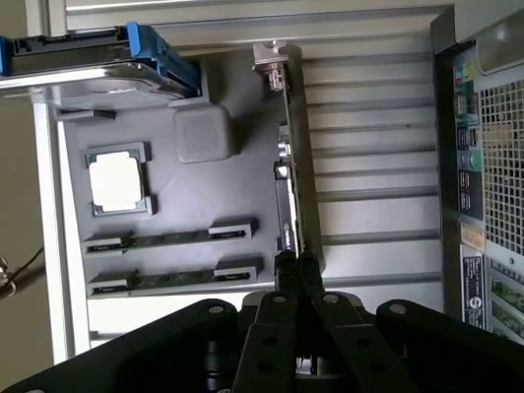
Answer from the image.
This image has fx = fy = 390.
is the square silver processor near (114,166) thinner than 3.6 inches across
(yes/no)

yes

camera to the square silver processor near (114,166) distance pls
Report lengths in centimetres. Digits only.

33.1

